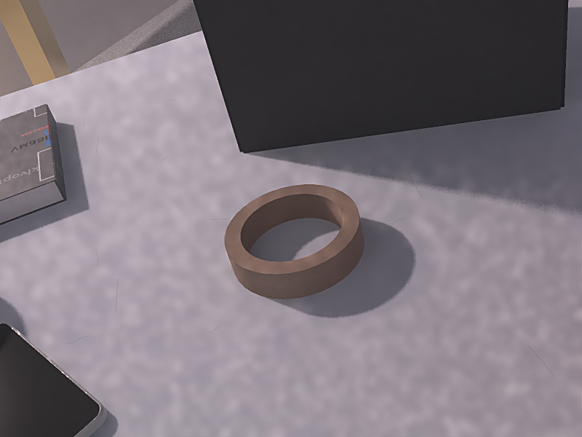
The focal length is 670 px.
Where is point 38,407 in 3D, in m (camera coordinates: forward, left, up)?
(0.425, 0.160, -0.119)

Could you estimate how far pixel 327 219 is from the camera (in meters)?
0.522

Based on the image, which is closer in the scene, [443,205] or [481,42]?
[443,205]

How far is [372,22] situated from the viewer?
0.538 metres

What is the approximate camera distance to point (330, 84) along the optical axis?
57.5 cm

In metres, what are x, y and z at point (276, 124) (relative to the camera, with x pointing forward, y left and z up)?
(0.605, 0.013, 0.084)

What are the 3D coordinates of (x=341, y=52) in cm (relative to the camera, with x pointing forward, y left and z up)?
(55.6, -4.2, 13.7)

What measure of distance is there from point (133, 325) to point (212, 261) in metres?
0.077

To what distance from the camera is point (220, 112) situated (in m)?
0.702

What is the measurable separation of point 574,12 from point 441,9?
0.260 metres

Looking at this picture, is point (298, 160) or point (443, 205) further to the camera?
point (298, 160)

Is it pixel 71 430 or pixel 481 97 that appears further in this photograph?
pixel 481 97

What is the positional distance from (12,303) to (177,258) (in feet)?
0.440

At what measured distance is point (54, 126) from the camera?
29.42 inches

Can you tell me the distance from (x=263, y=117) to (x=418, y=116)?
0.448 feet

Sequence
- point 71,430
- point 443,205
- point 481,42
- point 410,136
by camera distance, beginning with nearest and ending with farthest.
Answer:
point 71,430, point 443,205, point 481,42, point 410,136

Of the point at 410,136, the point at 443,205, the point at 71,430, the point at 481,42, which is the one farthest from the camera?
the point at 410,136

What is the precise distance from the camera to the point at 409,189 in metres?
0.531

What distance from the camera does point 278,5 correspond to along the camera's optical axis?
53.5 cm

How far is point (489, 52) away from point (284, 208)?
8.25 inches

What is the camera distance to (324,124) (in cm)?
60.1

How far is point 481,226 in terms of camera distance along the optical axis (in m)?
0.479

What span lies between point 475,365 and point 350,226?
13.3 cm
